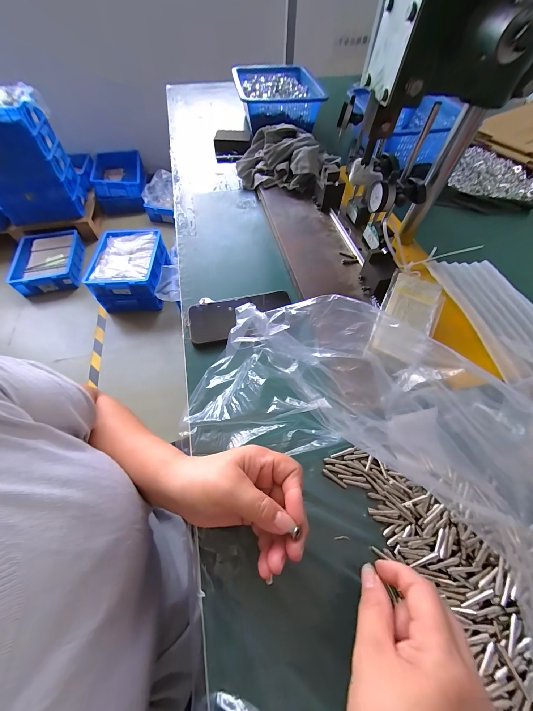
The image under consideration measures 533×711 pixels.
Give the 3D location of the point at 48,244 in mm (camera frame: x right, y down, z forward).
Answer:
(-1379, -703, 1657)

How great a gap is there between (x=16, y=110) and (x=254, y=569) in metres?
2.422

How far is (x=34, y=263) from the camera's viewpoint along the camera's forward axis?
5.285 feet

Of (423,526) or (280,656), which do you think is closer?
(280,656)

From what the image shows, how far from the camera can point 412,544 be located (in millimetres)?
249

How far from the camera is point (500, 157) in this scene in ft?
2.036

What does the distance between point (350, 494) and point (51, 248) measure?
7.091 ft

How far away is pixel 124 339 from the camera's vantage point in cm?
137.8

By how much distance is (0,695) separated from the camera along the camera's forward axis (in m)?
0.123

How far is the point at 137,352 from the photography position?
1.331 metres

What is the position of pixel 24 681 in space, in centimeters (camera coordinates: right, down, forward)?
(-12.2, 16.4, 13.2)

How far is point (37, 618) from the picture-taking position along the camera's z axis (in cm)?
14.4

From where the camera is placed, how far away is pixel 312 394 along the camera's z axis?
0.274m

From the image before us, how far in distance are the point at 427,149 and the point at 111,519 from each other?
0.806 meters

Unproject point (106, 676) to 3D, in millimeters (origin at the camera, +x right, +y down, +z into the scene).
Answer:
(-102, 205, 166)

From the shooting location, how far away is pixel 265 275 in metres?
0.466

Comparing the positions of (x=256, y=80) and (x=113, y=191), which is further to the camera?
(x=113, y=191)

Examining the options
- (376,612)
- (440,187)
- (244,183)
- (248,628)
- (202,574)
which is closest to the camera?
(376,612)

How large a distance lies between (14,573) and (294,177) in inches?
26.35

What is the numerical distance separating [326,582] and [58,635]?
19.9 centimetres

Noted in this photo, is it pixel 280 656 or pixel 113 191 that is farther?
pixel 113 191

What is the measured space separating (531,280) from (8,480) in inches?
32.13

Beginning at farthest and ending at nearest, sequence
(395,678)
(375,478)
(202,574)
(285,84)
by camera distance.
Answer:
(285,84)
(375,478)
(202,574)
(395,678)
